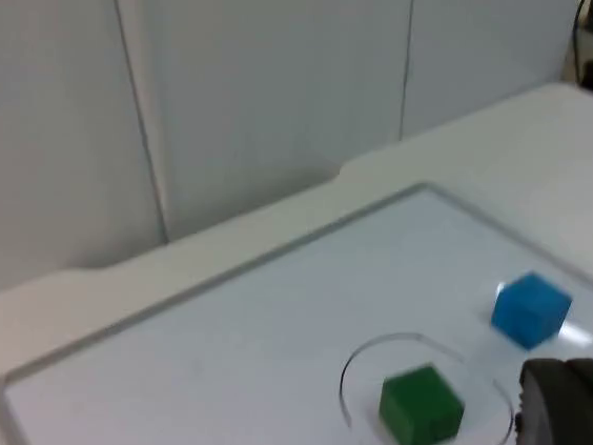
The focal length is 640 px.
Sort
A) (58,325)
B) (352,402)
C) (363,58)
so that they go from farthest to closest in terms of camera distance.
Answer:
(363,58) → (58,325) → (352,402)

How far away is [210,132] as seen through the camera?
2.581 ft

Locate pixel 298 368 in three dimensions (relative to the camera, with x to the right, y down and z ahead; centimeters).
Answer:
(0.2, 14.1, 62.0)

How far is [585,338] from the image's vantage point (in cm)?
64.6

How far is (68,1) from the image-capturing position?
24.09 inches

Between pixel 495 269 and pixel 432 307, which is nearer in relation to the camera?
pixel 432 307

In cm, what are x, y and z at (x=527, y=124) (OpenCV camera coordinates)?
(36.7, -15.5, 102.5)

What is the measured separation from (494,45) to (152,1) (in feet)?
1.954

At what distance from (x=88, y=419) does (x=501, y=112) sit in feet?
2.611

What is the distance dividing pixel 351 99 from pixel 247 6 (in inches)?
9.02

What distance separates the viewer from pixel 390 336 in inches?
25.65

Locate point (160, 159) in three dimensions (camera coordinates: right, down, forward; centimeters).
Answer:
(-16.0, -7.4, 76.6)

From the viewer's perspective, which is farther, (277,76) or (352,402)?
(277,76)

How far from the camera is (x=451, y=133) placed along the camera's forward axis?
1008 millimetres

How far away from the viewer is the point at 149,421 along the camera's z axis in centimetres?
57.7

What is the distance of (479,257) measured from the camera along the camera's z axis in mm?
749

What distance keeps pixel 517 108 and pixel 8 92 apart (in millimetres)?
783

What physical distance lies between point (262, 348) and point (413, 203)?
1.021 ft

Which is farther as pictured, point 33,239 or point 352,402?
point 33,239

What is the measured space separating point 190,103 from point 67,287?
0.249 meters

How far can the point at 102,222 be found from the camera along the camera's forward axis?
0.769 m

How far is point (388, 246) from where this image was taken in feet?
2.517

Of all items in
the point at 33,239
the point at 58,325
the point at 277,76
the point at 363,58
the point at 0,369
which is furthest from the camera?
the point at 363,58
